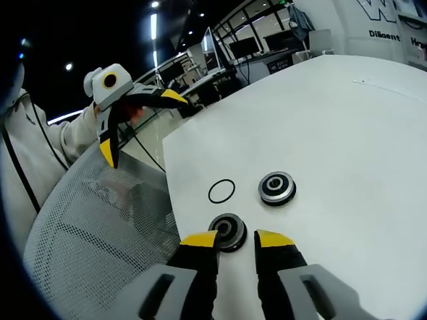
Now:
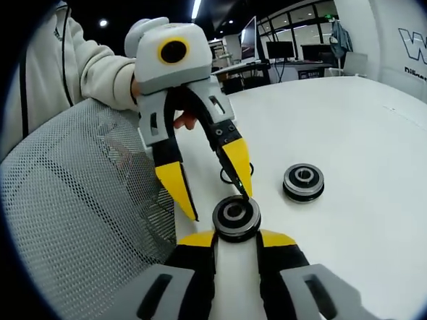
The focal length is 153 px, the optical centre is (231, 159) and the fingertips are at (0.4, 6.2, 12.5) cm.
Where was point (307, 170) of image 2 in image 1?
[277, 178]
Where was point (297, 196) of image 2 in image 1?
[274, 203]
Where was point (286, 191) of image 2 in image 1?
[264, 201]
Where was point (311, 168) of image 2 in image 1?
[280, 175]
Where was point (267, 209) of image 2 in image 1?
[251, 220]
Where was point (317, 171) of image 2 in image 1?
[286, 176]
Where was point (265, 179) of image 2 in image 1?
[245, 193]
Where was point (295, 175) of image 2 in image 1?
[267, 186]
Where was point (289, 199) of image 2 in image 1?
[268, 207]
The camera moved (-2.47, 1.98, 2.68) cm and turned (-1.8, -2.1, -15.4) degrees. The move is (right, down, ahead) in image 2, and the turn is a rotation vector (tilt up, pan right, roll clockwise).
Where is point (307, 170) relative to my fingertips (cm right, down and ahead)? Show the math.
Match in image 1: (277, 178)
Lens distortion: too large to triangulate
Depth by eye ≈ 14.0 cm
Right of the camera ≈ 7.6 cm
Down from the camera ≈ 1.1 cm
From the fingertips = (right, down, depth) - fingertips = (7.6, 1.1, 14.0) - (0.4, 6.2, 12.5) = (7.2, -5.1, 1.5) cm
If I closed now, would that point be between the fingertips? no
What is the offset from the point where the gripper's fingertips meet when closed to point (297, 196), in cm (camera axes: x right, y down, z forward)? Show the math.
Match in image 1: (274, 203)
Lens distortion: too large to triangulate
Depth by eye ≈ 13.1 cm
Right of the camera ≈ 6.1 cm
Down from the camera ≈ 3.5 cm
From the fingertips = (right, down, depth) - fingertips = (6.1, 3.5, 13.1) - (0.4, 6.2, 12.5) = (5.7, -2.7, 0.6) cm
If I closed now, would that point be between the fingertips? no
